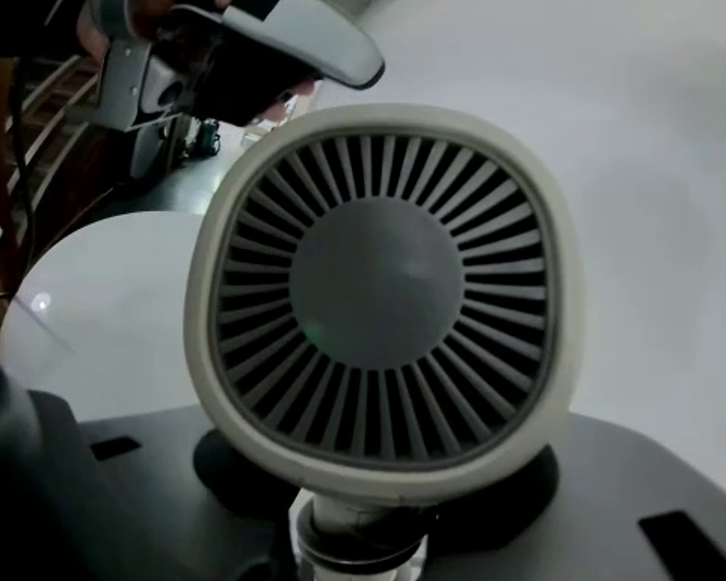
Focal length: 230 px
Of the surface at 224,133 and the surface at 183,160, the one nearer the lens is the surface at 183,160.
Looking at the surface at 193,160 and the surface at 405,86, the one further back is the surface at 193,160.
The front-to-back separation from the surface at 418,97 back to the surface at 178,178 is 1.32 m.
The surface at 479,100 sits 0.33 m from the camera.
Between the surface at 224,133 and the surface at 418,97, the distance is 3.59 m.
